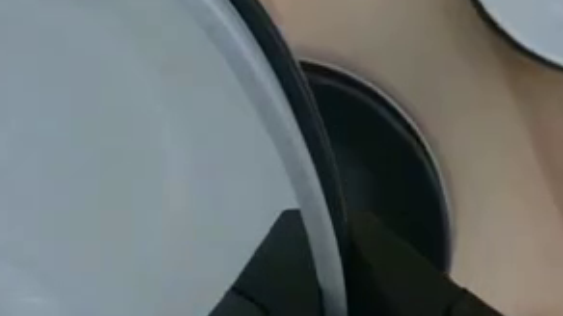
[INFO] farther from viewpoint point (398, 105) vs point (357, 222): point (398, 105)
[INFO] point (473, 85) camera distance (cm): 37.6
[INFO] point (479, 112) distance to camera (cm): 37.6
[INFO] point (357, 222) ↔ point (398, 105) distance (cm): 28.2
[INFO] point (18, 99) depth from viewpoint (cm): 13.2
